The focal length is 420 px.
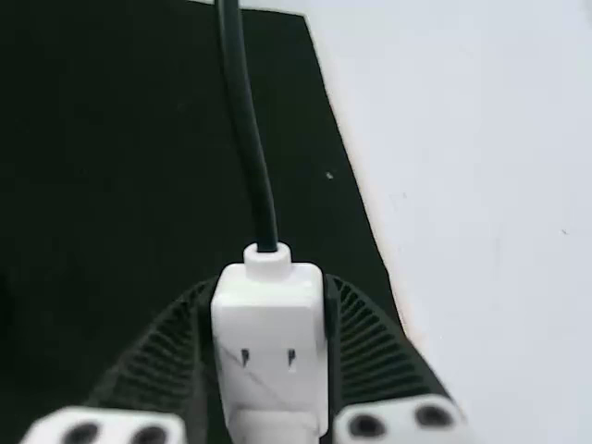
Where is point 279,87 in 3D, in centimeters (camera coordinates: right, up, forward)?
(-1.0, 11.9, 39.0)

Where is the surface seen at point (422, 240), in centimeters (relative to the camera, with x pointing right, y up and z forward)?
(12.8, -2.5, 41.1)

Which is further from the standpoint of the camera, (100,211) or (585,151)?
(585,151)

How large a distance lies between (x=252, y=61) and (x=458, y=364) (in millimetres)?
336

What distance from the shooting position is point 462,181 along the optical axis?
42.1 centimetres

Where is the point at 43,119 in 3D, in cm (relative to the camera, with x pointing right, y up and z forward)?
(-17.0, 6.6, 29.0)

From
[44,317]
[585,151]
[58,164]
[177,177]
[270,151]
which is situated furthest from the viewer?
[585,151]

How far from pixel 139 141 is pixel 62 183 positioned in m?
0.061

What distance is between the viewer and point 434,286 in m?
0.403

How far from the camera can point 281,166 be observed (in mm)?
367

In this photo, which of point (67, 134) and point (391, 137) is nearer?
point (67, 134)

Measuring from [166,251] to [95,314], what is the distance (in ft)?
0.199

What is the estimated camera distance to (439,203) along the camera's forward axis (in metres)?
0.419

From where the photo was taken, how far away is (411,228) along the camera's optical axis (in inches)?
16.23

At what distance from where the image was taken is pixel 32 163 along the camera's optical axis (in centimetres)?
28.0

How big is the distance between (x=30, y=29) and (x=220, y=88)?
0.143 metres

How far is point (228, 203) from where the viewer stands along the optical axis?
0.335m

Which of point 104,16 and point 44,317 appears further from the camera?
point 104,16

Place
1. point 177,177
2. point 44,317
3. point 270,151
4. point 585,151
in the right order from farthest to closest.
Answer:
point 585,151, point 270,151, point 177,177, point 44,317

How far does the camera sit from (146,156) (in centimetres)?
31.5

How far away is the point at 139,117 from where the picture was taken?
1.053 feet

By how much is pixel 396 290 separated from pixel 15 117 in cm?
33.2

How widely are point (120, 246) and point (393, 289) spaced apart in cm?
24.1
